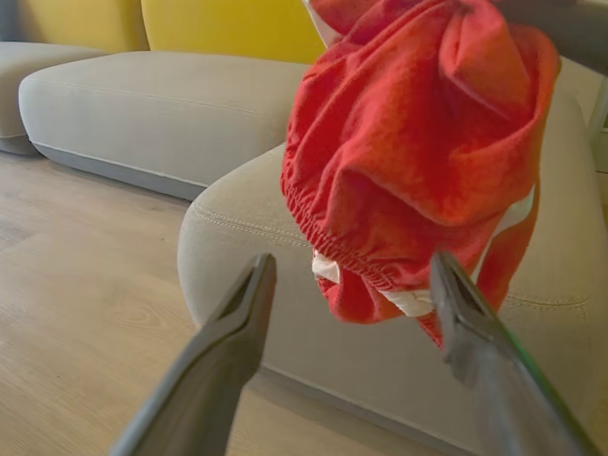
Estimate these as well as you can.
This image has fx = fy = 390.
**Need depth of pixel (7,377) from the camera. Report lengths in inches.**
Approximately 29.9 inches.

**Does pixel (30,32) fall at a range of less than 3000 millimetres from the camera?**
Yes.

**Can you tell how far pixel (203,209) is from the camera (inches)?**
Roughly 21.6 inches from the viewpoint.

